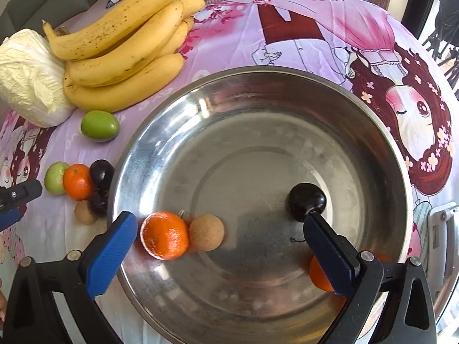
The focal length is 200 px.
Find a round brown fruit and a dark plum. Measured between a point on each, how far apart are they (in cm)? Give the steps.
Round brown fruit: pixel (206, 232), depth ≈ 13.4 cm
Dark plum: pixel (306, 201), depth ≈ 12.7 cm
Difference in the image plane ≈ 7.3 cm
Depth difference = 13.4 - 12.7 = 0.7 cm
Total distance = √(difference in the image plane² + depth difference²) = √(7.3² + 0.7²) = 7.3 cm
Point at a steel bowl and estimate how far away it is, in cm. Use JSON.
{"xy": [280, 106], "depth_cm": 17.1}
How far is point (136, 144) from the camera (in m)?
0.158
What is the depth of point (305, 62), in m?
0.191
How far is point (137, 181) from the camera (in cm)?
15.9
